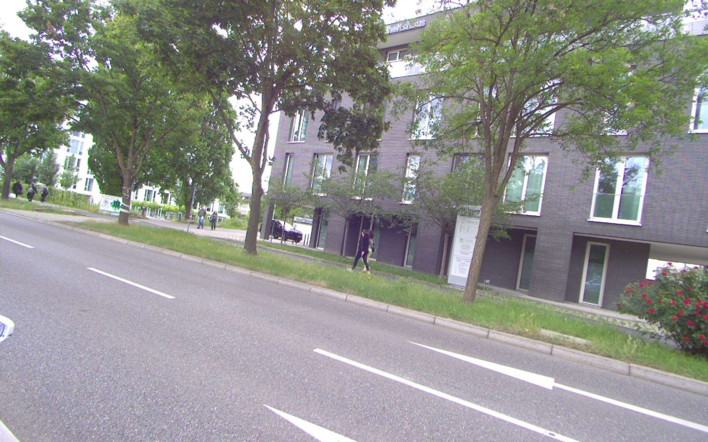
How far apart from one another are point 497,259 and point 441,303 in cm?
1179

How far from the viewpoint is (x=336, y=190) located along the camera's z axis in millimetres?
17256

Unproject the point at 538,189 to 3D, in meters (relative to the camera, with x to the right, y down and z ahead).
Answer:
(8.28, -1.79, 16.47)

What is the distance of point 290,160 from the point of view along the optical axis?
26043 millimetres

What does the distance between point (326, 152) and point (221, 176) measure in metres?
17.0

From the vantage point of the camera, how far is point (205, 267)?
999cm

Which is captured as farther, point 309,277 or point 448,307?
point 309,277

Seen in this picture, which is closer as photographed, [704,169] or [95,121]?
[704,169]

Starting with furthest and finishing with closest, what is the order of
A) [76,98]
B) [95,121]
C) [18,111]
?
1. [95,121]
2. [76,98]
3. [18,111]

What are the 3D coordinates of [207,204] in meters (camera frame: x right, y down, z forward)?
(-14.46, -2.52, 35.39)

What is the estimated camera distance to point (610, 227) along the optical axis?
47.3ft

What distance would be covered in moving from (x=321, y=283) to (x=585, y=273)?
1327 centimetres

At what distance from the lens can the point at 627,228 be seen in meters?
14.1

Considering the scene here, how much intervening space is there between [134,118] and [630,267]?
2286cm

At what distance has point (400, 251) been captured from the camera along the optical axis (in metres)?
21.3

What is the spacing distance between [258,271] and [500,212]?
8568 mm

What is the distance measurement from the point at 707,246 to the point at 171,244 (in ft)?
61.1

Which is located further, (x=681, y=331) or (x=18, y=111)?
(x=18, y=111)

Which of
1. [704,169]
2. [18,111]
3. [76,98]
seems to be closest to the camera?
[704,169]

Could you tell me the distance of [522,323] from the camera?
696 cm

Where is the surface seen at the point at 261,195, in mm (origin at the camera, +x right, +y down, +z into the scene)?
(-3301, -1217, 12760)

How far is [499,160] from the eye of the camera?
28.2ft

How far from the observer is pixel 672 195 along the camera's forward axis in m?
13.5
